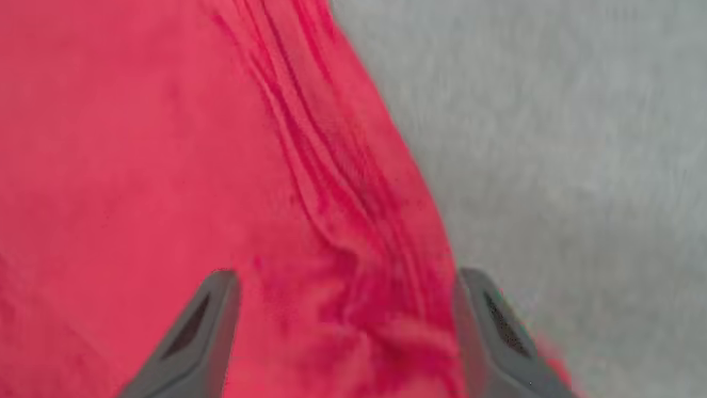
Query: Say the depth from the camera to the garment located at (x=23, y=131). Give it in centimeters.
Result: approx. 21.3 centimeters
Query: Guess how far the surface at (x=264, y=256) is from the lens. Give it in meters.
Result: approx. 0.198 meters
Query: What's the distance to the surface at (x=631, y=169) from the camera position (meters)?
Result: approx. 0.191 meters
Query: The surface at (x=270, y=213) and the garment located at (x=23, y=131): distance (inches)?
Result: approx. 4.4 inches
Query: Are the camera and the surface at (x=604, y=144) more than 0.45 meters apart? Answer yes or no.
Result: no
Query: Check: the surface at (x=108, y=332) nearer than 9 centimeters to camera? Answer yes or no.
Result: no
